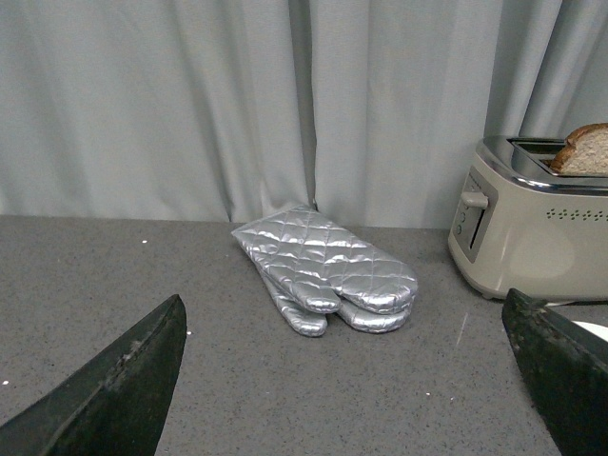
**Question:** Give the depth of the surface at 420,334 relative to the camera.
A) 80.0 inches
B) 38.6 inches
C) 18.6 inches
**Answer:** C) 18.6 inches

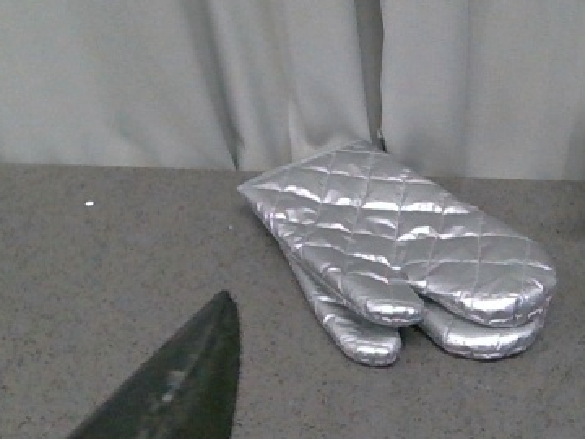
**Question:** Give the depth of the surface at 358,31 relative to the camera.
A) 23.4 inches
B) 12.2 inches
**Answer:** A) 23.4 inches

